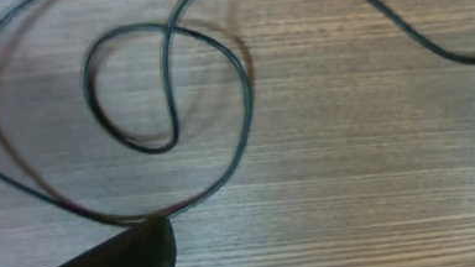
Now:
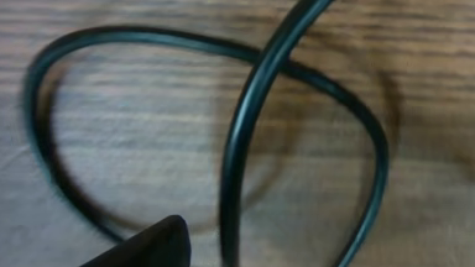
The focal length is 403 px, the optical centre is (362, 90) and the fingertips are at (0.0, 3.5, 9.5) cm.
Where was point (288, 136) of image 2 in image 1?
[202, 74]
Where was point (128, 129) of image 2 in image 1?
[129, 81]
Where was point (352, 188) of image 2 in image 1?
[237, 98]
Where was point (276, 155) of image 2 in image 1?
[198, 85]
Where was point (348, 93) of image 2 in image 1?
[215, 41]
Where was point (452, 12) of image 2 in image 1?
[258, 7]
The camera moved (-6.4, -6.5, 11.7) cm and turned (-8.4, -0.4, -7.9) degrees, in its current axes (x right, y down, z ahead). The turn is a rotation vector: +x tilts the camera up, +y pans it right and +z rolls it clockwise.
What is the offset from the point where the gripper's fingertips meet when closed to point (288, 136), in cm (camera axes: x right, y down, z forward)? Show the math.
Match in image 1: (202, 74)
Lens distortion: small
With the camera's turn undone = (202, 74) rotated by (8.4, 0.4, 7.9) degrees = (210, -8)
Shift in y = -8 − 136 = -144 px
Pixels from centre = -8 − 90 = -98 px
Depth = (focal length × move down − pixels from centre × move ahead) ÷ shift = (403 × (-6.5) − (-98) × 11.7) ÷ (-144) = (-2619.5 − (-1146.6)) ÷ (-144) = -1472.9 ÷ (-144) = 10.2 cm
Right of the camera = (x − centre x) × depth ÷ focal length = (288 − 362) × 10.2 ÷ 403 = -1.9 cm
Down from the camera = (y − centre y) × depth ÷ focal length = (136 − 90) × 10.2 ÷ 403 = 1.2 cm
From the fingertips = (right, down, depth) − fingertips = (-1.9, 1.2, 10.2) − (0.0, 3.5, 9.5) = (-1.9, -2.3, 0.7) cm
Would closing now pinch that exact spot? no
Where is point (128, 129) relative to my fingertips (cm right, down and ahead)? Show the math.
Match in image 1: (129, 81)
Lens distortion: small
With the camera's turn undone = (129, 81) rotated by (8.4, 0.4, 7.9) degrees = (136, -11)
Shift in y = -11 − 129 = -140 px
Pixels from centre = -11 − 90 = -101 px
Depth = (focal length × move down − pixels from centre × move ahead) ÷ shift = (403 × (-6.5) − (-101) × 11.7) ÷ (-140) = (-2619.5 − (-1181.7)) ÷ (-140) = -1437.8 ÷ (-140) = 10.3 cm
Right of the camera = (x − centre x) × depth ÷ focal length = (128 − 362) × 10.3 ÷ 403 = -6.0 cm
Down from the camera = (y − centre y) × depth ÷ focal length = (129 − 90) × 10.3 ÷ 403 = 1.0 cm
From the fingertips = (right, down, depth) − fingertips = (-6.0, 1.0, 10.3) − (0.0, 3.5, 9.5) = (-6.0, -2.5, 0.8) cm
Would closing now pinch that exact spot? no
